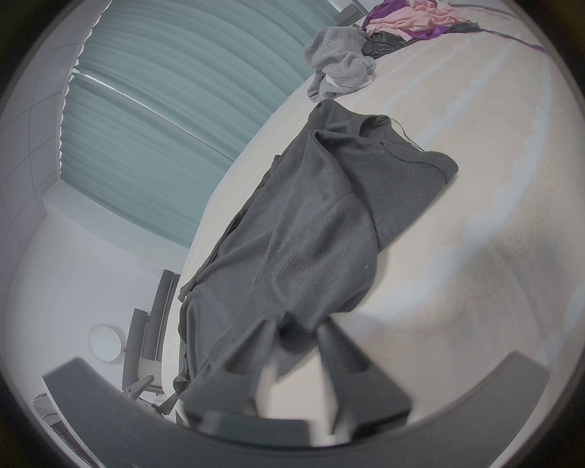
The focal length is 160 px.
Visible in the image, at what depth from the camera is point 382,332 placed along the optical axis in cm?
6.9

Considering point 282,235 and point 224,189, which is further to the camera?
point 224,189

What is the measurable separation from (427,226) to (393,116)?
0.426 feet

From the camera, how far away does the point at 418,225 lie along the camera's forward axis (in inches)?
3.05

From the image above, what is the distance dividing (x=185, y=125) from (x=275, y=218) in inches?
64.14

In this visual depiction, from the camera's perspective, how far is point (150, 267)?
1735 mm

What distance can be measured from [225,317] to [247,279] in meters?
0.069

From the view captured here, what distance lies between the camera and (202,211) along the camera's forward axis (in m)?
1.815

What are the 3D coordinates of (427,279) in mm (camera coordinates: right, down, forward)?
(70, 23, 64)

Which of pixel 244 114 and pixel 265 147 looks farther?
pixel 244 114

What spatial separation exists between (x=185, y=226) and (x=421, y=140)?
2.432 metres

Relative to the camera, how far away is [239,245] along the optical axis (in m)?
0.248

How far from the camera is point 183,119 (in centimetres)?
104.4

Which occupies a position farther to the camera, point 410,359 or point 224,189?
point 224,189

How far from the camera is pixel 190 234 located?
206.7cm

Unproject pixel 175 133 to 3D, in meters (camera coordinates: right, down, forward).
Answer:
(-1.096, -0.946, 1.116)

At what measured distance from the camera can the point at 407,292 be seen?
69 mm

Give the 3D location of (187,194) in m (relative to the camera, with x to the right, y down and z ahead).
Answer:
(-1.218, -0.465, 1.612)

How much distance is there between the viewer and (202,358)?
196 millimetres

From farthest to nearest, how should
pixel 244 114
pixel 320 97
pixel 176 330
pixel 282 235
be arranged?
pixel 244 114, pixel 176 330, pixel 320 97, pixel 282 235

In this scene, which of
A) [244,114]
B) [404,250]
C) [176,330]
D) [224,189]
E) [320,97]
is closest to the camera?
[404,250]

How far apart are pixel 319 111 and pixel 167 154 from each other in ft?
5.877

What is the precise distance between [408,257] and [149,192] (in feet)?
7.586
